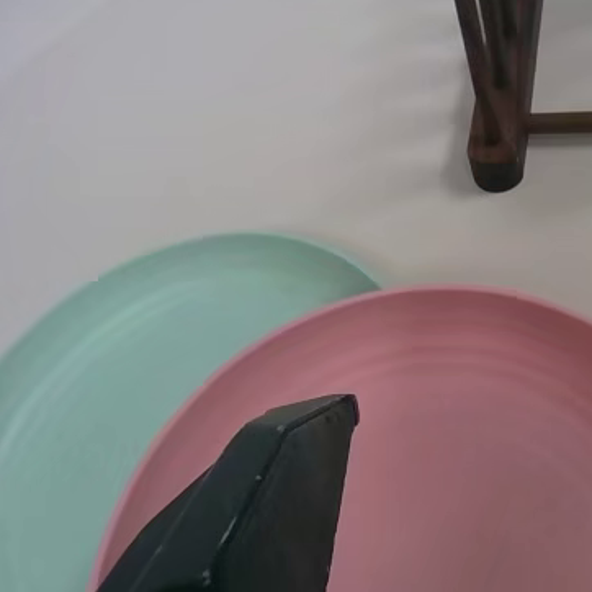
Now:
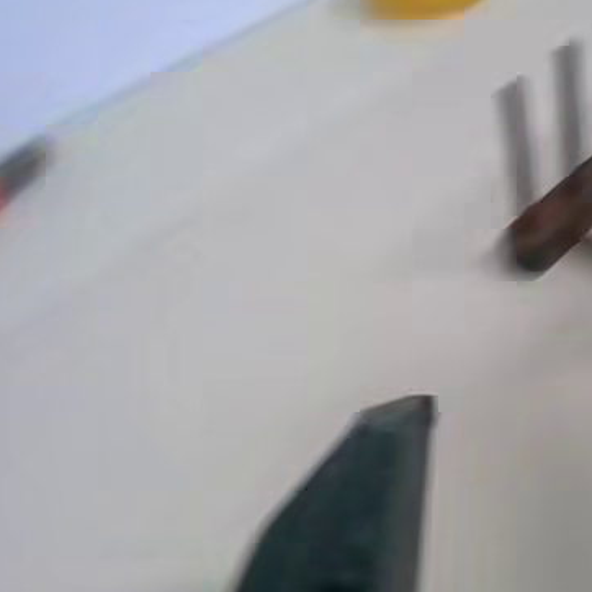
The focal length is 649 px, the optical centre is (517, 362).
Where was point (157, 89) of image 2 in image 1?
out of view
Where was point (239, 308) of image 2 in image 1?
[225, 31]
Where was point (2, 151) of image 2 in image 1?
out of view
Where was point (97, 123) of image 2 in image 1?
out of view
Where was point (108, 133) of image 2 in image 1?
out of view
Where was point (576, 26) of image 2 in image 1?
out of view
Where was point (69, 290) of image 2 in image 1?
[64, 37]
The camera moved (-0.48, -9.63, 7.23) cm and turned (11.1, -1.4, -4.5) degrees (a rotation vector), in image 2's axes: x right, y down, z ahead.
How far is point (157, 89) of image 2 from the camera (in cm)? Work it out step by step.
In image 1: out of view, so can't triangulate
Depth by eye ~ 46.9 cm
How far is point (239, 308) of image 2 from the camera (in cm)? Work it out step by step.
In image 1: (225, 31)
Lens distortion: too large to triangulate
Depth by eye ~ 31.2 cm
